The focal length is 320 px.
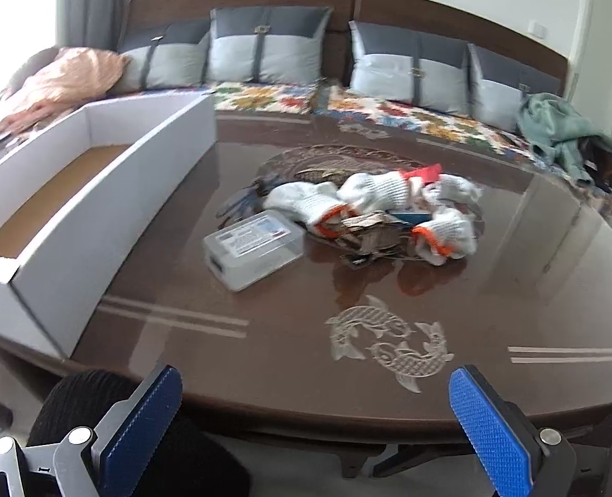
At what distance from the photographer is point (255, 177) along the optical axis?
0.49m

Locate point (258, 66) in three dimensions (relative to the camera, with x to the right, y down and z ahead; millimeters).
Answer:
(-222, -851, 1314)

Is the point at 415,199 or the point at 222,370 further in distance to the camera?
the point at 415,199

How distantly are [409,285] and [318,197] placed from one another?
0.15 metres

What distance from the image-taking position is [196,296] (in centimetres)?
29.7

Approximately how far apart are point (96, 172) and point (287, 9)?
4.293ft

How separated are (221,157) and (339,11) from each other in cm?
131.5

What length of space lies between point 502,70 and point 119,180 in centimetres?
172.5

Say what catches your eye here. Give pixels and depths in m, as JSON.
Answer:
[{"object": "table", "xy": [555, 278], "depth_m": 0.365}]

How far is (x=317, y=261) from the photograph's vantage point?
34.8cm

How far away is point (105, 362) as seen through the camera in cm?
22.9

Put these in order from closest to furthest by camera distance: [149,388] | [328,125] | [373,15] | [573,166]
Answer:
[149,388]
[328,125]
[573,166]
[373,15]

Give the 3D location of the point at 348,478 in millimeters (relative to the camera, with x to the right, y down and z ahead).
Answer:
(88, 486, 551)

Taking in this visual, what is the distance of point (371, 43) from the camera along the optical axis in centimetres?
126.4

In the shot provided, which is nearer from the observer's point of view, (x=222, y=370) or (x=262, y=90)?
(x=222, y=370)

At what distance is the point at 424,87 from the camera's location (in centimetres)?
125.6

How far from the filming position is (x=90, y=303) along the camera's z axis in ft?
0.83

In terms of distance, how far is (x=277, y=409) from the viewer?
0.22 meters
